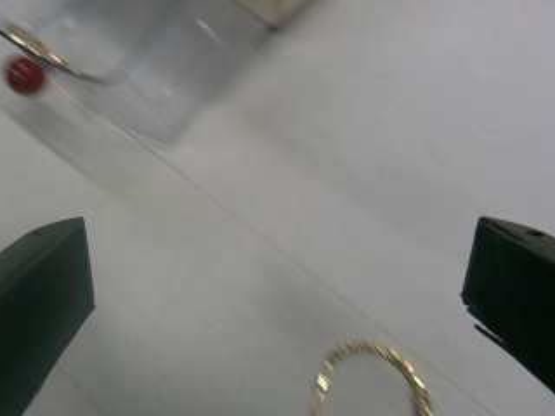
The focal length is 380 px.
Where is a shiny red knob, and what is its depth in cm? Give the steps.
Position in the image: (25, 71)
Opposite edges: (12, 88), (37, 62)
Span in pixels = sqrt((37 - 12)^2 + (88 - 62)^2) = 36 px
Real span: about 1.6 cm
Depth = focal length * real span / span in pixels = 380 * 1.6 / 36 = 16.9 cm
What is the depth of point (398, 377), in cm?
14.3
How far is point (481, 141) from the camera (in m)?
0.18
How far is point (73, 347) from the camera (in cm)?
14.9
